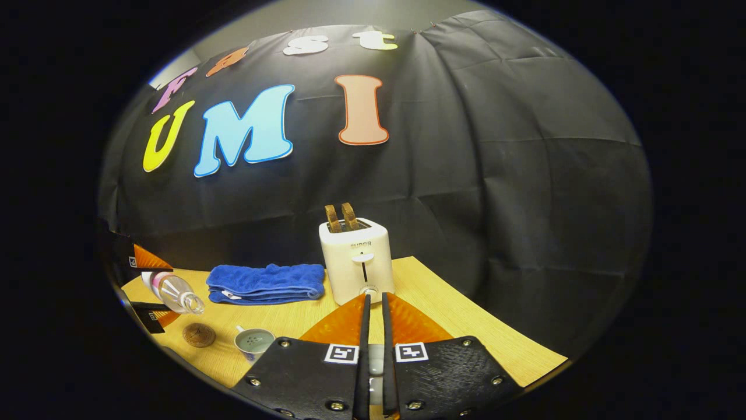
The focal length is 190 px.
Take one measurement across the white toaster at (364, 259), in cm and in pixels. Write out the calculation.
Physical size ≈ 12.0 cm
Edges: (325, 266), (390, 256)
Size in the image = sqrt((390 - 325)^2 + (266 - 256)^2) = 66 px
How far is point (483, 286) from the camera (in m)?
0.47
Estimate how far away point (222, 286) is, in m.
0.32
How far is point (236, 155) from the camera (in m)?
0.42
